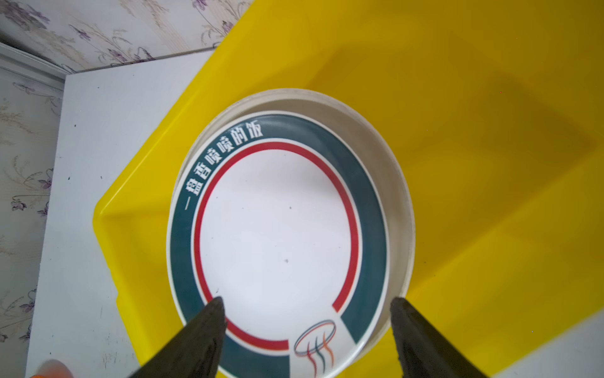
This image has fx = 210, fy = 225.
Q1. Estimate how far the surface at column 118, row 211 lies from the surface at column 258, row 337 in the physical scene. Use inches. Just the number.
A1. 6.6

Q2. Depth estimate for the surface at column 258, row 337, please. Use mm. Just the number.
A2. 157

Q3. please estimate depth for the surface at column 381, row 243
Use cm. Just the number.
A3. 12.9

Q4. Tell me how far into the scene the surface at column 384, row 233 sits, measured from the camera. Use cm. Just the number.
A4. 12.8

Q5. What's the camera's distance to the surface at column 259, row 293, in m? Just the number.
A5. 0.166

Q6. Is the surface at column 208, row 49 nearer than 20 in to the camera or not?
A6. yes

